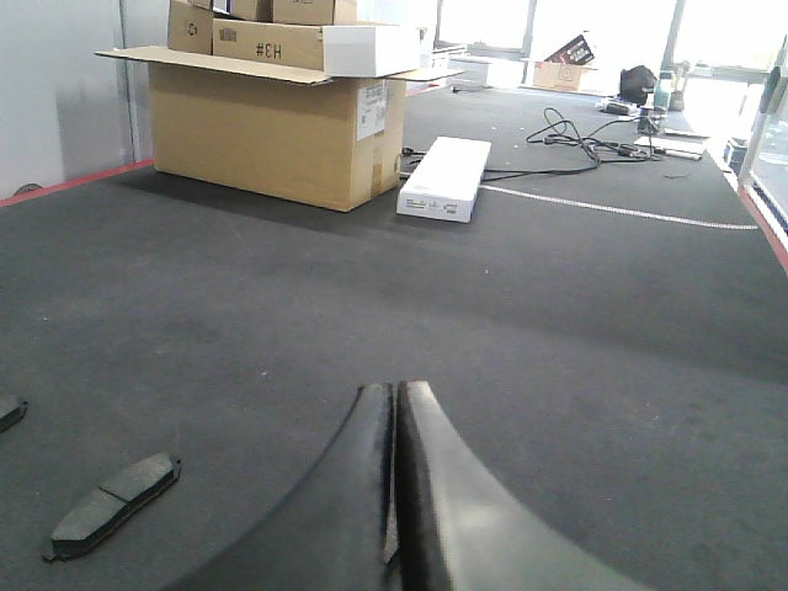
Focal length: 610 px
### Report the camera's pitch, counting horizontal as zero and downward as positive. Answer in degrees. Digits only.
26

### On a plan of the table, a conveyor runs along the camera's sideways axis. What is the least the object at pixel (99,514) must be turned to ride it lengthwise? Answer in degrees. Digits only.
63

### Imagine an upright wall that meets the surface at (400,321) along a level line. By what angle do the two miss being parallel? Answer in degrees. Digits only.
90

